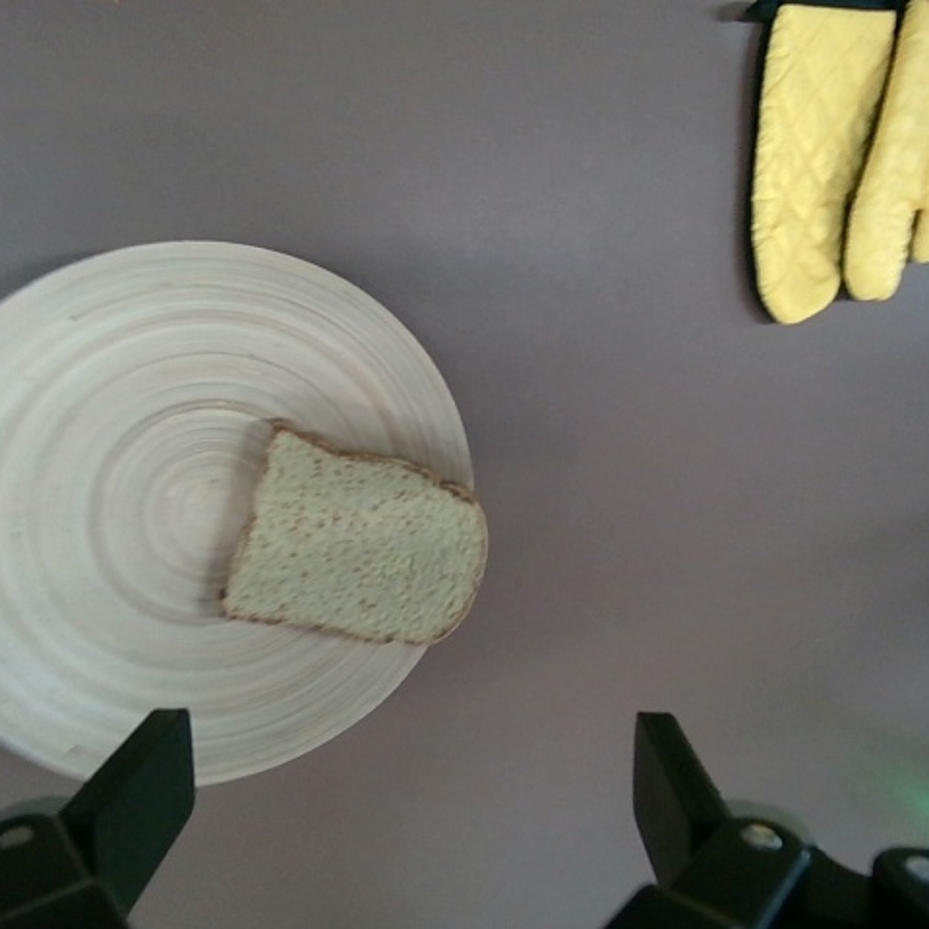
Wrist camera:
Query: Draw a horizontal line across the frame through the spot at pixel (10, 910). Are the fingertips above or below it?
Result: above
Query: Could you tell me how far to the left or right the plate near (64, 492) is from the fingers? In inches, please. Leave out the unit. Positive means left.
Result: +8.1
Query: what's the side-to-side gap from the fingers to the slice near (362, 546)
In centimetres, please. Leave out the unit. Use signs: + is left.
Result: +4.9
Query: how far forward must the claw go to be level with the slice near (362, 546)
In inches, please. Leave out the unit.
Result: 11.2
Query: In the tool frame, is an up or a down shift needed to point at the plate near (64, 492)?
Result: up
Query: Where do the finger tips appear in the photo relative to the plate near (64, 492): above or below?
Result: below
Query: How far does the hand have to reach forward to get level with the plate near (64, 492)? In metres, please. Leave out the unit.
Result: 0.245
